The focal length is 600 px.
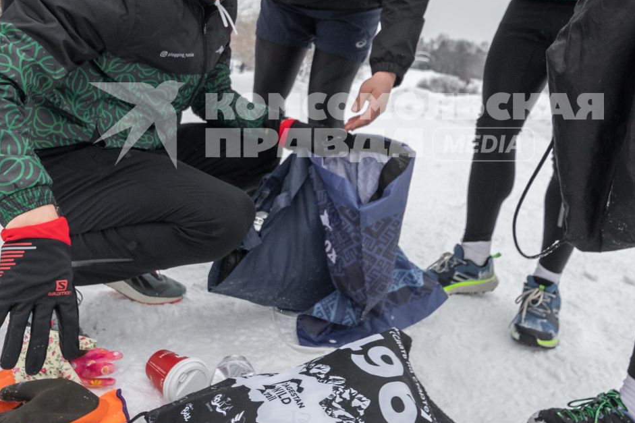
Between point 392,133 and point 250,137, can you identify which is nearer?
point 250,137

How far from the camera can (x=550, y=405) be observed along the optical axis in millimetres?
1722

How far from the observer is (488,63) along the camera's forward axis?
2.07 metres

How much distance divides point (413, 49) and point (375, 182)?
24.5 inches

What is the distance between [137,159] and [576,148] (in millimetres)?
1201

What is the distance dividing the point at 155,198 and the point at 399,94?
5765 mm

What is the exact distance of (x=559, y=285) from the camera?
2.39 metres

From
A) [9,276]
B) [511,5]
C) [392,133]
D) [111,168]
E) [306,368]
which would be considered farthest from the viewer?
[392,133]

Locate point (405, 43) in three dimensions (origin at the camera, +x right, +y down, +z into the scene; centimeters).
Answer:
(32, -62, 211)

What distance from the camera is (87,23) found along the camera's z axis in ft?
4.58

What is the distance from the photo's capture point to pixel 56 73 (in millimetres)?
1360

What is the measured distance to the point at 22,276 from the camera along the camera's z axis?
3.93ft

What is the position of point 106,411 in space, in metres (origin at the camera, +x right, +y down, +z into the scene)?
(-0.46, 0.42, 1.40)

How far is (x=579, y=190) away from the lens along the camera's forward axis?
1.28 m

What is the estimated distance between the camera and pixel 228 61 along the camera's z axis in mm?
2060

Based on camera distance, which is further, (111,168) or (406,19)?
(406,19)

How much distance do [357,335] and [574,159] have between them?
33.5 inches

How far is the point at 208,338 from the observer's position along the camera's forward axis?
72.4 inches

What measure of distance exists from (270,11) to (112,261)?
4.13 feet

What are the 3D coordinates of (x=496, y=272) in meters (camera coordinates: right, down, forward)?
(0.74, 0.24, 2.51)

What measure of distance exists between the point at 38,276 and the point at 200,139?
0.94 m

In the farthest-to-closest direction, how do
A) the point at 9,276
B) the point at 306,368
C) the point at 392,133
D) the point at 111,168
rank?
1. the point at 392,133
2. the point at 111,168
3. the point at 306,368
4. the point at 9,276
